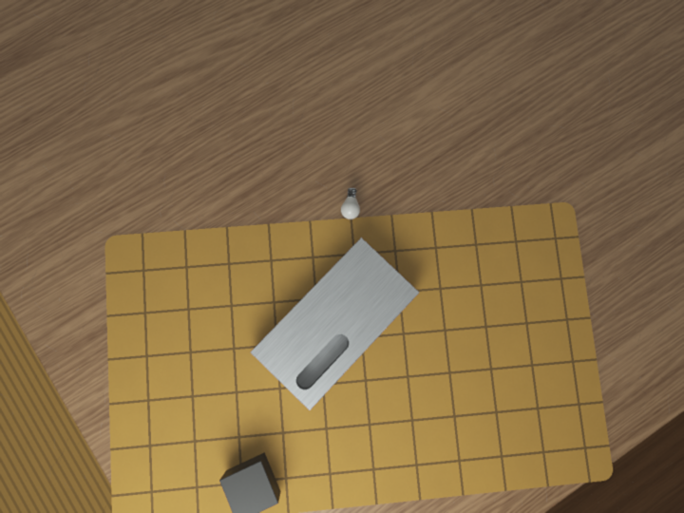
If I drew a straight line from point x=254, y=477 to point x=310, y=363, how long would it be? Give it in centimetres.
About 14.2 cm.
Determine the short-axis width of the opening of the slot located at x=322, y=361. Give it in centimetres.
About 2.1 cm.
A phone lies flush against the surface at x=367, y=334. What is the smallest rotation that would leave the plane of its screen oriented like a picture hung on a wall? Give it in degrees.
About 90°.
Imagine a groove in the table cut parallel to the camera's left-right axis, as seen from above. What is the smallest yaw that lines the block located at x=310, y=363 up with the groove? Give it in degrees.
About 46°.
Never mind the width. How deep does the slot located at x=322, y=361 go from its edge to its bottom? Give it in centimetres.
About 3.6 cm.
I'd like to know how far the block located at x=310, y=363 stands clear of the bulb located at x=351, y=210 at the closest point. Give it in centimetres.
About 3.0 cm.
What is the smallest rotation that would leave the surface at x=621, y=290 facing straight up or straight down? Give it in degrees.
About 0°.
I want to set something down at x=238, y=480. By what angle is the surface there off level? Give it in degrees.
About 0°.
